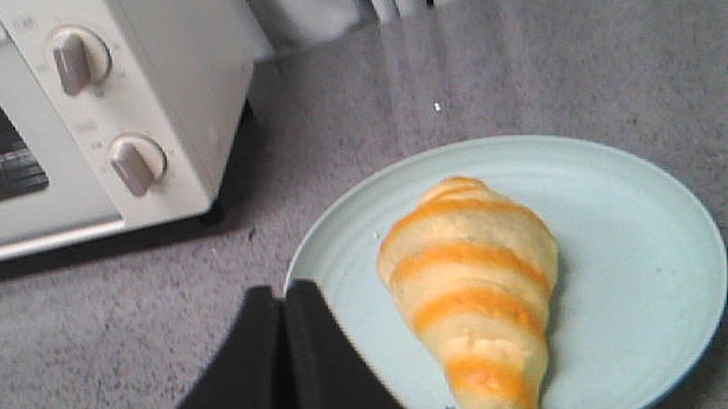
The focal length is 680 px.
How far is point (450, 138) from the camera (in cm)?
46.6
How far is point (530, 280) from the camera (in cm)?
29.7
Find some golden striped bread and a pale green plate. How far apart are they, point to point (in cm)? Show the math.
Golden striped bread: pixel (467, 265), depth ~ 30.0 cm
Pale green plate: pixel (639, 295), depth ~ 30.6 cm
Gap across the image ~ 7.9 cm
Depth gap = 30.6 - 30.0 = 0.6 cm
Distance = sqrt(gap across the image**2 + depth gap**2) = sqrt(7.9**2 + 0.6**2) = 7.9 cm
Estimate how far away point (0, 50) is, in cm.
39.6
